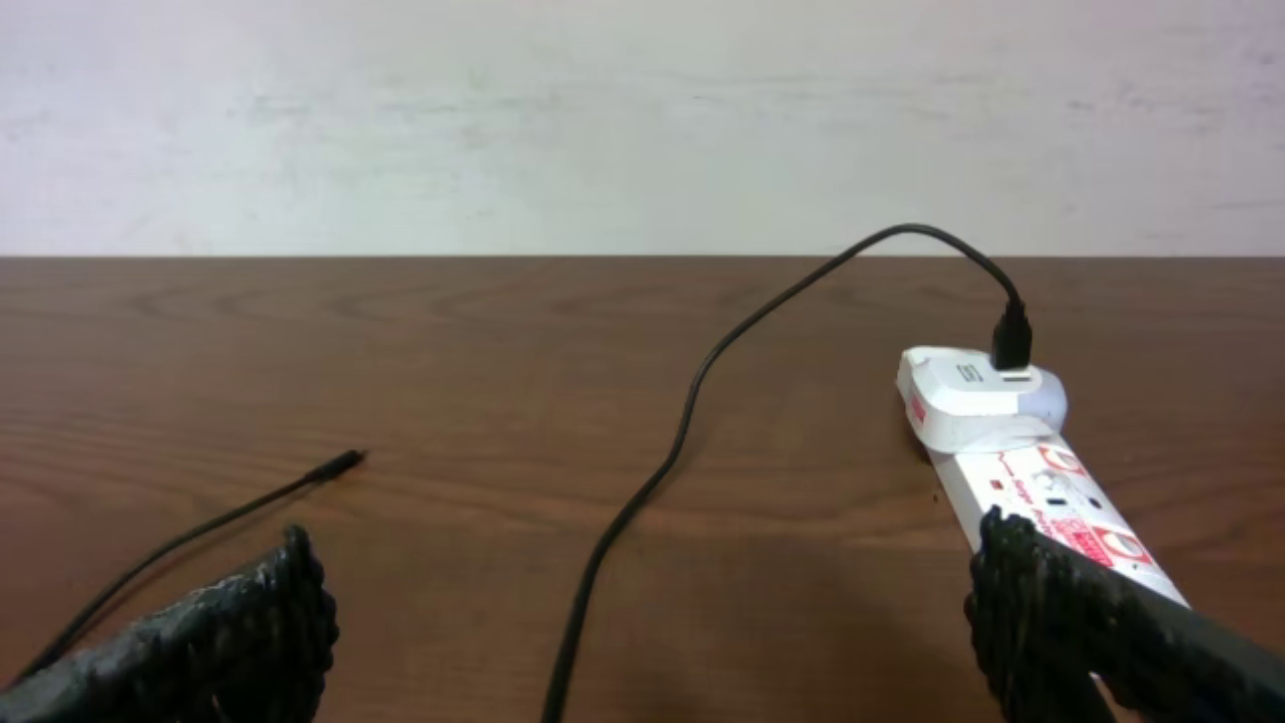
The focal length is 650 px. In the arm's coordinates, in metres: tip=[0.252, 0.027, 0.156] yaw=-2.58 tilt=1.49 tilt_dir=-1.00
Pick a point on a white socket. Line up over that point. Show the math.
White socket: at (1045, 493)
Where the gripper would land: below the image
Error right in the image ≈ 0.181 m
Error up in the image ≈ 0.165 m
Image right, in the arm's axes = (cos(yaw), sin(yaw)) = (cos(-2.58), sin(-2.58)) = (-0.846, -0.533)
Image up, in the arm's axes = (-sin(yaw), cos(yaw)) = (0.533, -0.846)
Move = error right · image right + error up · image up = 0.181 · (-0.846, -0.533) + 0.165 · (0.533, -0.846) = (-0.065, -0.236) m
Goal = tip + move = (0.252, 0.027) + (-0.065, -0.236) = (0.187, -0.209) m
Distance to move = √((-0.065)² + (-0.236)²) = 0.245 m
Lined up before moving (within 0.02 m)? 0.245 ≥ 0.02, so no
